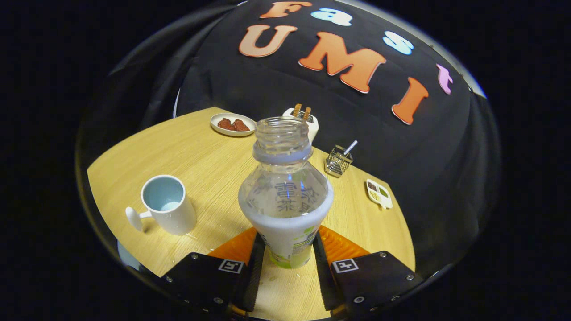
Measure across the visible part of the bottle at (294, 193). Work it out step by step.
Real span ≈ 5.5 cm
Edges: (244, 180), (331, 203)
Span in pixels = √((331 − 244)² + (203 − 180)²) = 90 px
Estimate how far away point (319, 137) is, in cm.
67.4
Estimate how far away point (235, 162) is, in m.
0.401
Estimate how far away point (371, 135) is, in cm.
60.1
